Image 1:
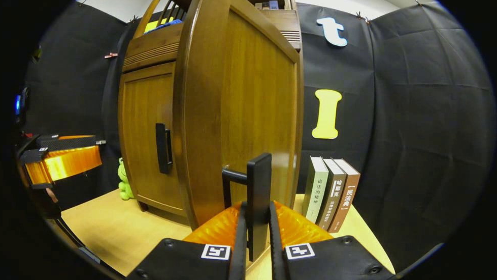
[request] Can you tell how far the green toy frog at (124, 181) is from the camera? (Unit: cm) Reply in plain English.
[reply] Measured from the camera, the green toy frog at (124, 181) is 59.7 cm away.
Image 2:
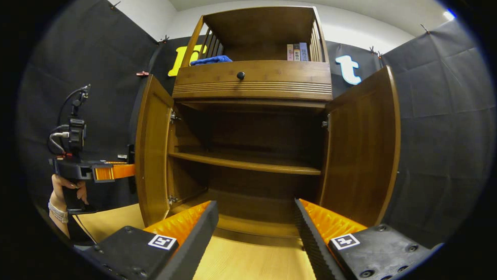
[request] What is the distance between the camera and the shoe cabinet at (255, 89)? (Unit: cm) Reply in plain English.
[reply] Seen from the camera, the shoe cabinet at (255, 89) lies at a depth of 52.0 cm.
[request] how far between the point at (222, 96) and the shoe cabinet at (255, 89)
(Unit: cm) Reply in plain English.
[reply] A straight line from the point at (222, 96) to the shoe cabinet at (255, 89) would be 11.8 cm long.
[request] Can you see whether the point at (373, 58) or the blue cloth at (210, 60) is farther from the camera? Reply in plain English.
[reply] Of the pair the point at (373, 58) and the blue cloth at (210, 60), the one farther out is the point at (373, 58).
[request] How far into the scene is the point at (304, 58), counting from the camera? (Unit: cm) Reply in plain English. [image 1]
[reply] The range from the camera to the point at (304, 58) is 85.2 cm.
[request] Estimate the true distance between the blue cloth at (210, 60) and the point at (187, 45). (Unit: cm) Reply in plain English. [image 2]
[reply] The distance from the blue cloth at (210, 60) to the point at (187, 45) is 19.6 cm.
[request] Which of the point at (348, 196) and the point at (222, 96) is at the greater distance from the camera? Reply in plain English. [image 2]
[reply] Depth comparison of the point at (348, 196) and the point at (222, 96): the farther is the point at (222, 96).
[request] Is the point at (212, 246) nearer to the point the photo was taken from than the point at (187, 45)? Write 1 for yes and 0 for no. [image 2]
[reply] 1
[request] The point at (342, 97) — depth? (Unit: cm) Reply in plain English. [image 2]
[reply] From where the picture was taken, the point at (342, 97) is about 34.7 cm away.
